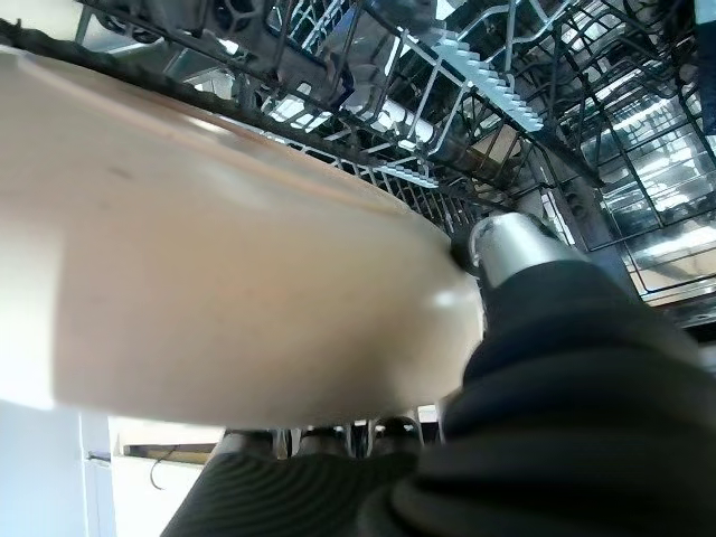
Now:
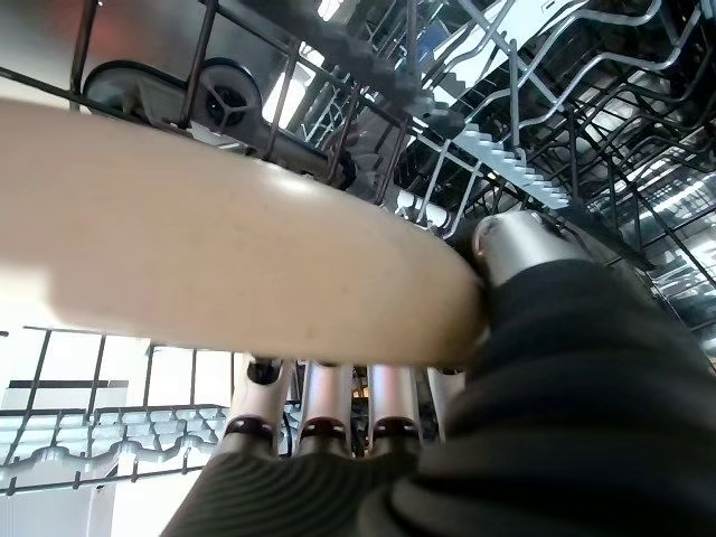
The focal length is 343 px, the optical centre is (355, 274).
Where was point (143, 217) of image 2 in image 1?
[260, 158]
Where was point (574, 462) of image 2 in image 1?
on the gripper
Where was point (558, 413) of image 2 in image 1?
on the gripper
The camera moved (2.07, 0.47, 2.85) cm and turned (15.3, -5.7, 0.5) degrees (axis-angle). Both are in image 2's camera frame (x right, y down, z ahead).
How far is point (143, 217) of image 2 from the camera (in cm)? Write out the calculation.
Same point in image 1: (260, 158)
Lens distortion: small
Without the rotation = (260, 158) rotated by (-15.3, 5.7, -0.5) degrees = (299, 256)
Parallax in x = 299 − 143 = 156 px
Pixels from centre = 299 − 355 = -56 px
Depth = (focal length × move right − pixels from centre × move ahead) ÷ parallax = (343 × 2.07 − (-56) × 2.85) ÷ 156 = (710.01 − (-159.6)) ÷ 156 = 869.61 ÷ 156 = 5.6 cm
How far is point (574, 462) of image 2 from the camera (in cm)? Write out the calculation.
Same point in image 1: it moves with the camera, so can't triangulate
Depth by eye ≈ 4.0 cm
